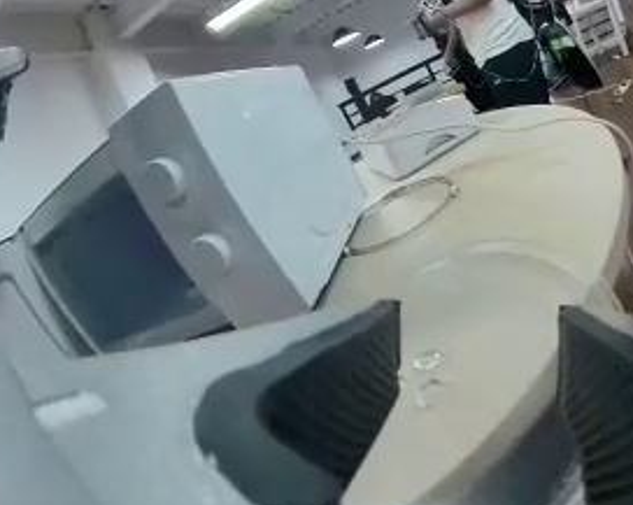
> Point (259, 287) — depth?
12.7in
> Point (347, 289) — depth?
14.2in
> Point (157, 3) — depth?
106.7in
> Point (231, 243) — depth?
12.1in
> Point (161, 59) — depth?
140.3in
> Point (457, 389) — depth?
7.2in
